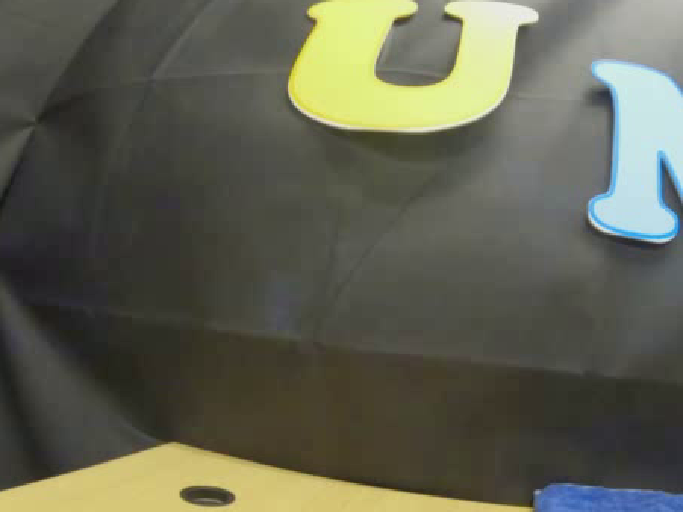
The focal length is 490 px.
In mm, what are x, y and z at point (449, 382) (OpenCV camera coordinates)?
(125, 167, 538)

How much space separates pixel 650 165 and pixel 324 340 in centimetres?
50.3

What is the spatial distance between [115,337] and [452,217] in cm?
50.3

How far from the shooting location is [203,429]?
0.619 m

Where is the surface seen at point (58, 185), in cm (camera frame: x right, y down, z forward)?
(-50.5, -16.8, 75.3)

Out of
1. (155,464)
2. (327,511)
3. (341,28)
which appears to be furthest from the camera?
(341,28)

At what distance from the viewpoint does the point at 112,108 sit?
0.772 m

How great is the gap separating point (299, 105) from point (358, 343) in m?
0.390

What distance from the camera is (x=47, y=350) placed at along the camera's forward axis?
671 mm

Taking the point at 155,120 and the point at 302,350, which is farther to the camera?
the point at 155,120

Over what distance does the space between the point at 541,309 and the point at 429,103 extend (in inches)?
13.71

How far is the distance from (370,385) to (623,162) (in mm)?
468

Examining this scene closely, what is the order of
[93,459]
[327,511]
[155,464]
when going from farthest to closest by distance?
[93,459], [155,464], [327,511]

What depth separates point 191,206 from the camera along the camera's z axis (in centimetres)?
66.8

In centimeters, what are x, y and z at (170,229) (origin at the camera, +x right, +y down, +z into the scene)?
(-24.5, -5.2, 66.7)

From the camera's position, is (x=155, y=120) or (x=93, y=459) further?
(x=155, y=120)

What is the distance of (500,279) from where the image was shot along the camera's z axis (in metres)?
0.554

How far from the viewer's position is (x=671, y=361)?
47.7 centimetres

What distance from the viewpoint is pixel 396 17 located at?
2.290ft

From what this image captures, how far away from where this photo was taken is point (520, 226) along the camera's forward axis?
56.7cm

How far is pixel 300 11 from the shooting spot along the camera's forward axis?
0.741 meters

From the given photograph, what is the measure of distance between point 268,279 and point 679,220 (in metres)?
0.541

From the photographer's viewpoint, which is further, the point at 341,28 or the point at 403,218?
the point at 341,28
